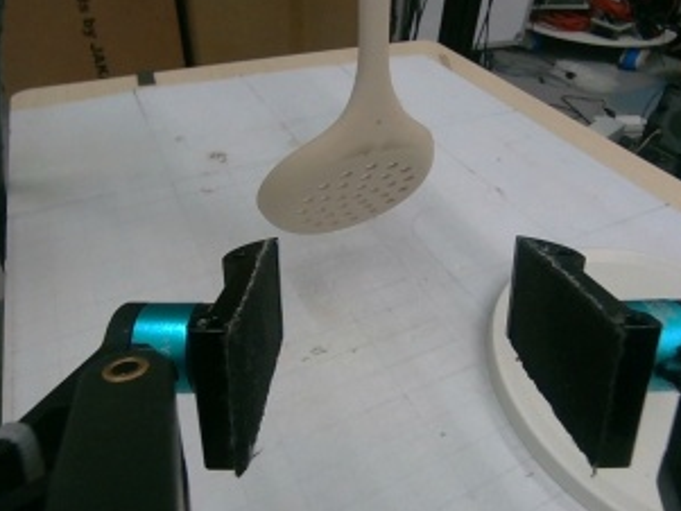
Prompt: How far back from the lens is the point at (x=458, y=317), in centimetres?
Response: 31.1 centimetres or so.

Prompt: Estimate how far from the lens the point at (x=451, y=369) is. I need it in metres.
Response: I'd say 0.280 metres.

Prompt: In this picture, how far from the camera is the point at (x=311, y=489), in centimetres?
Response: Its depth is about 22.6 centimetres.

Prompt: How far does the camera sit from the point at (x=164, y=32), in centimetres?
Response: It's about 187.6 centimetres away.

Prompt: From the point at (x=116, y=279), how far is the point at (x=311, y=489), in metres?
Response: About 0.190 metres.

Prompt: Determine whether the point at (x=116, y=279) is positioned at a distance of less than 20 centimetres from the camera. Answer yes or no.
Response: no

